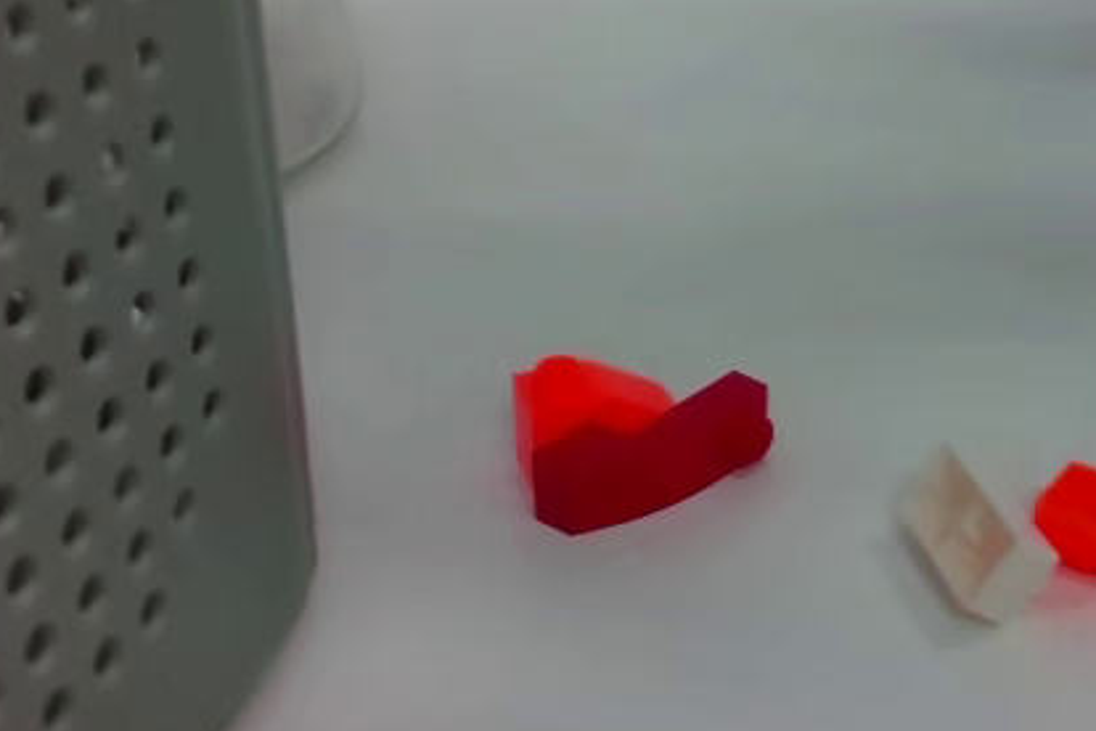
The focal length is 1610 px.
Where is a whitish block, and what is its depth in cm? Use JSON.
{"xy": [994, 570], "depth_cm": 26.9}
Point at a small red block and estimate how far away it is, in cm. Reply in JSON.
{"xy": [1094, 512], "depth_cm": 27.9}
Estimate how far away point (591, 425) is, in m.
0.302
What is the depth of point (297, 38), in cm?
44.7
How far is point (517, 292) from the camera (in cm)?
38.5
